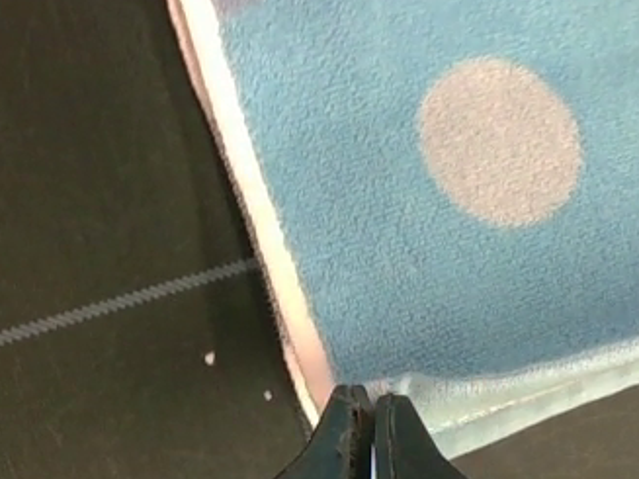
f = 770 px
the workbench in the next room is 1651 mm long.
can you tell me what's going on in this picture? a dark gripper is at the corner of a folded blue cloth with a pale round spot, lying on a dark surface with a gray line on it.
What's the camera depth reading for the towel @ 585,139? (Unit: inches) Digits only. 8.0
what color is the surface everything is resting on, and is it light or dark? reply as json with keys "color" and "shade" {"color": "dark brown or black", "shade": "dark"}
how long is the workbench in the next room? it's 1651 mm long.
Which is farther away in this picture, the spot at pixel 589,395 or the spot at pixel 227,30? spot at pixel 589,395
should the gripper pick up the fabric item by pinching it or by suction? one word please pinching
